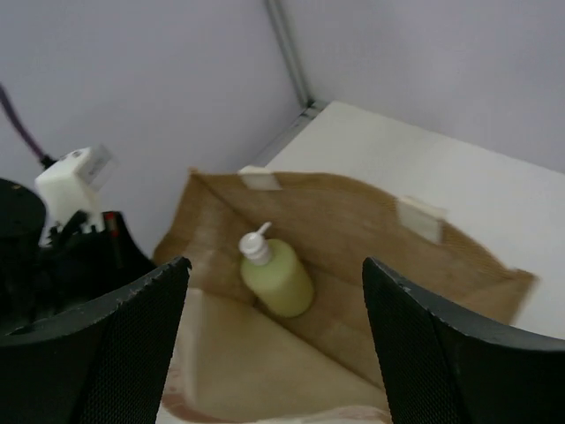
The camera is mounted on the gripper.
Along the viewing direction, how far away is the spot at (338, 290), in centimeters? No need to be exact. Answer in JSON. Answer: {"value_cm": 52}
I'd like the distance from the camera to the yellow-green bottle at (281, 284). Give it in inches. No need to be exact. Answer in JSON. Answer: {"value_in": 18}
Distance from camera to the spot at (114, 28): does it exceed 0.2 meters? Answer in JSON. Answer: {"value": true}
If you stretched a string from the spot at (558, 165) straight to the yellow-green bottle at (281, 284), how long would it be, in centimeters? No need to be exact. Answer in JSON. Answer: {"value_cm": 45}
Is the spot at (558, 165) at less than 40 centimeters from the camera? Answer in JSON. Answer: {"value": false}
